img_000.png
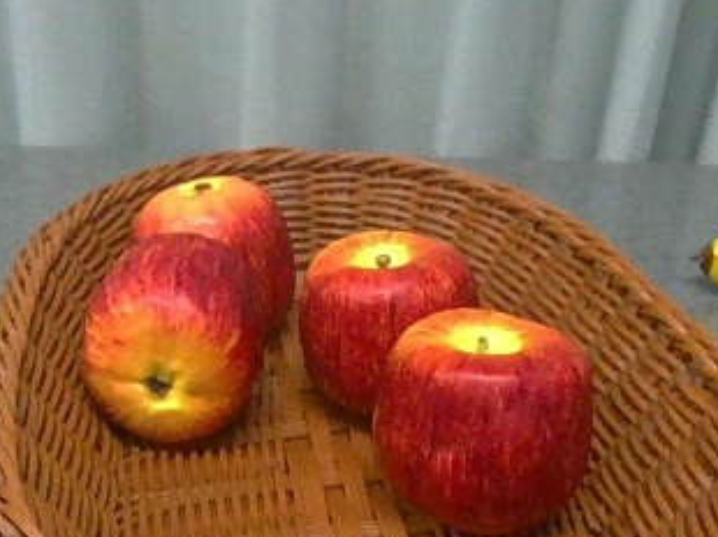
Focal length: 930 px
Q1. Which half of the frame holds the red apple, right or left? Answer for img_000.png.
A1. right

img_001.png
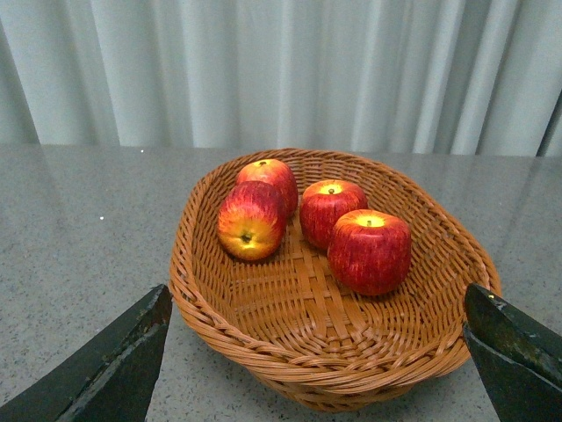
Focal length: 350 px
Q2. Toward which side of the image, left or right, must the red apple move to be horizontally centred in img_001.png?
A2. left

